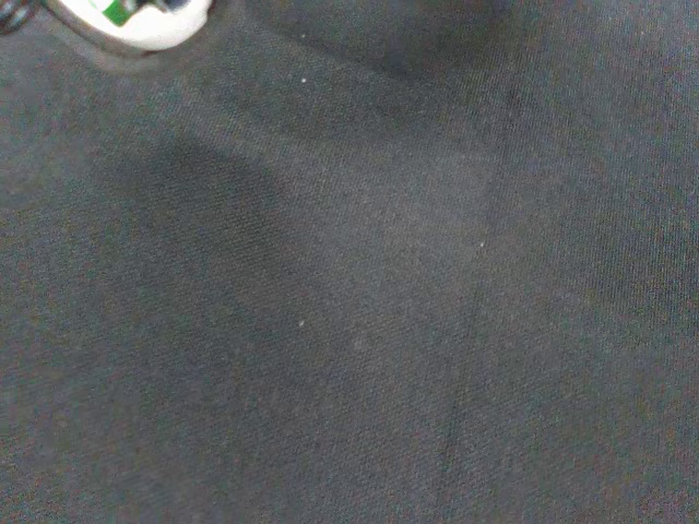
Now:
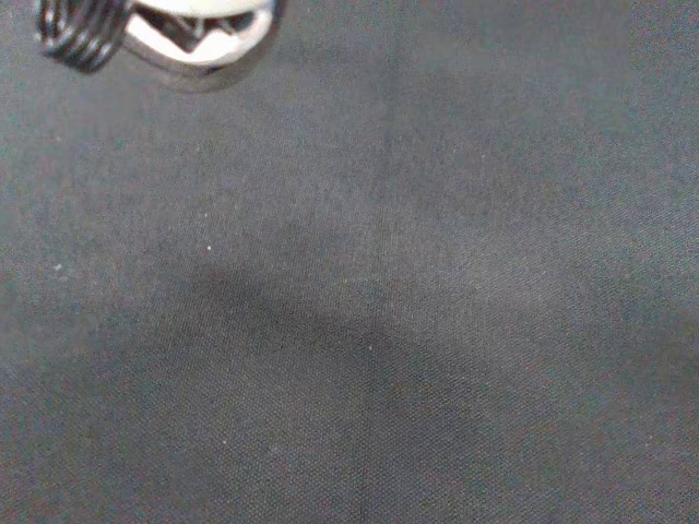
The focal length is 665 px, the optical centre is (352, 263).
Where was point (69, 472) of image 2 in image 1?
[111, 324]
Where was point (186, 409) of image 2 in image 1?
[257, 276]
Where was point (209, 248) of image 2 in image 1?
[301, 80]
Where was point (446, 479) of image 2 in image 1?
[548, 415]
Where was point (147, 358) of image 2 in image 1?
[216, 204]
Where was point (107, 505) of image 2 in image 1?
[154, 373]
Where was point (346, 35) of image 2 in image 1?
out of view
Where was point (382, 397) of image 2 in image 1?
[487, 307]
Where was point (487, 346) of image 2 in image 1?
[616, 269]
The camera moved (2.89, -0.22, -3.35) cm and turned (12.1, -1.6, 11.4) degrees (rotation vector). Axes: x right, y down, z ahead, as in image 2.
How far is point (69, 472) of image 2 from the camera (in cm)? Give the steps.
Same point in image 1: (111, 324)
Lens distortion: small
Without the rotation = (111, 324) rotated by (-12.1, 1.6, -11.4) degrees = (152, 516)
Shift in x = 152 − 69 = 83 px
Pixels from centre = 152 − 352 = -200 px
Depth = (focal length × move right − pixels from centre × move ahead) ÷ shift = (665 × 2.89 − (-200) × (-3.35)) ÷ 83 = (1921.85 − 670) ÷ 83 = 1251.85 ÷ 83 = 15.1 cm
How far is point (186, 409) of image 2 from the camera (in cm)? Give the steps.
Same point in image 1: (257, 276)
Lens distortion: small
Without the rotation = (257, 276) rotated by (-12.1, 1.6, -11.4) degrees = (292, 435)
Shift in x = 292 − 186 = 106 px
Pixels from centre = 292 − 352 = -60 px
Depth = (focal length × move right − pixels from centre × move ahead) ÷ shift = (665 × 2.89 − (-60) × (-3.35)) ÷ 106 = (1921.85 − 201) ÷ 106 = 1720.85 ÷ 106 = 16.2 cm
